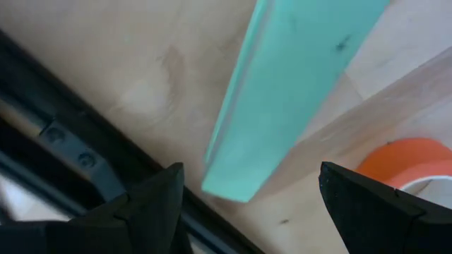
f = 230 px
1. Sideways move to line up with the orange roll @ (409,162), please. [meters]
Looks like 0.091 m to the right.
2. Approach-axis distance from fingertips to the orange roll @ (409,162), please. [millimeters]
Still 16 mm.
